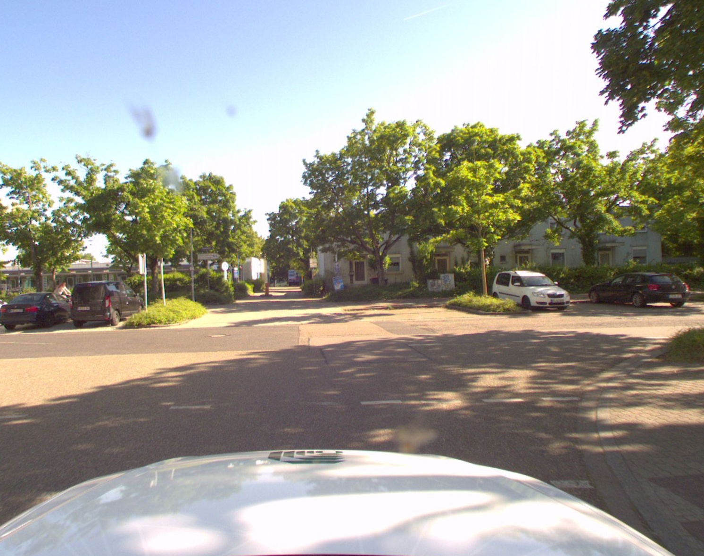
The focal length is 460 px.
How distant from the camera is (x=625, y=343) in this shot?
32.6 feet

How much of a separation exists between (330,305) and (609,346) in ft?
49.1

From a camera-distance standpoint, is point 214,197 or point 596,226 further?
point 214,197

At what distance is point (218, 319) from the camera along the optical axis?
1862 centimetres

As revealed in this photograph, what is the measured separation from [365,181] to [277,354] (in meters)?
18.5

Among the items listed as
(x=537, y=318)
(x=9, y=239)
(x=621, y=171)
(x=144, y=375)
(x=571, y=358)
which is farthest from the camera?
(x=621, y=171)

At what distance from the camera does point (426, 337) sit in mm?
11216

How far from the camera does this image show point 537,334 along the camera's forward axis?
1162 centimetres

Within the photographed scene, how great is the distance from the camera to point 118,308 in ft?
58.5

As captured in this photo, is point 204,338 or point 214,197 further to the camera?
point 214,197

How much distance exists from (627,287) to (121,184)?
2370cm

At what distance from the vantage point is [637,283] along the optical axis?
20.3 metres

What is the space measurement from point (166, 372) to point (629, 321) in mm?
12863

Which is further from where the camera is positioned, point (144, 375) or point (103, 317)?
point (103, 317)

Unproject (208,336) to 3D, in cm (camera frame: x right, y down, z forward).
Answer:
(-410, 162, 1246)

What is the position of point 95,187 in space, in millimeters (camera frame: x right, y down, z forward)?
(-13895, -4819, 23147)

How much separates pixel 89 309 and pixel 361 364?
13.5m

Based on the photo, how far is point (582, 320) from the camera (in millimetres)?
14615

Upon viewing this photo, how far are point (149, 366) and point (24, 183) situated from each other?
24388 mm

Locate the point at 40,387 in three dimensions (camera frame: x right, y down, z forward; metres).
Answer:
(-4.71, 1.64, 6.39)

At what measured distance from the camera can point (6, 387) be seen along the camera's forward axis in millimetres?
6507

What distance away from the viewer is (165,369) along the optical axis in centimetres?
772

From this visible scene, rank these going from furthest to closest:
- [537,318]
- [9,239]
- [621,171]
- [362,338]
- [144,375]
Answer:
1. [621,171]
2. [9,239]
3. [537,318]
4. [362,338]
5. [144,375]
